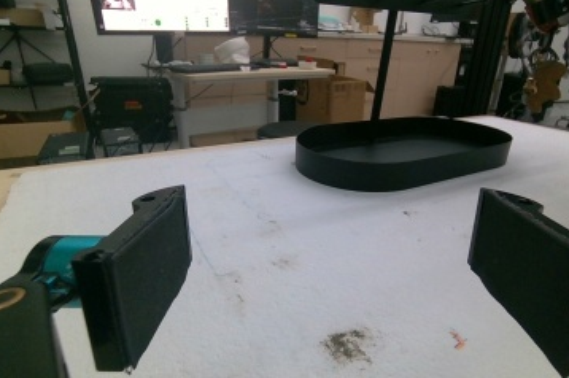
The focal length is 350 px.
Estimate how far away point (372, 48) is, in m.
2.708
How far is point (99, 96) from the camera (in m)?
2.132
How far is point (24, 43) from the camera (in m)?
2.550
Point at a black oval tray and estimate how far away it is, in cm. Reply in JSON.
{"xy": [404, 151], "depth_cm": 47.9}
